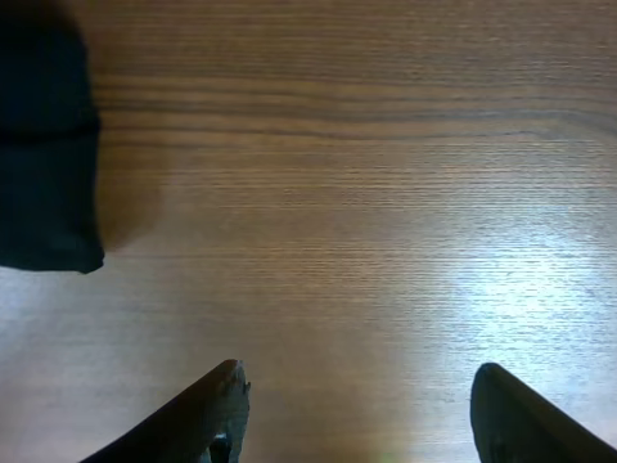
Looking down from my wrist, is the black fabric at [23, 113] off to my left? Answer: Yes.
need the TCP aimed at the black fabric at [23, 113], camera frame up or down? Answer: up
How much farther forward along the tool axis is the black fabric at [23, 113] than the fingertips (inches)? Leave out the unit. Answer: 5.8
